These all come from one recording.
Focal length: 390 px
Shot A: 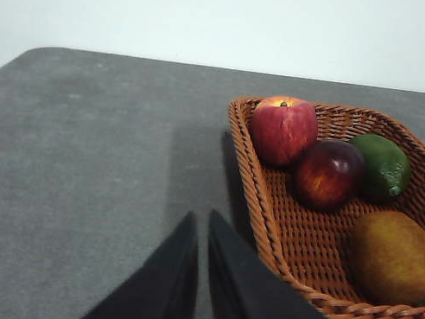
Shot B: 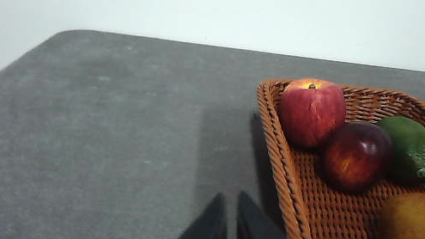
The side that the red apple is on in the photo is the right.
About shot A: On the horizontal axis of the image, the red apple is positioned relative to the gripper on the right.
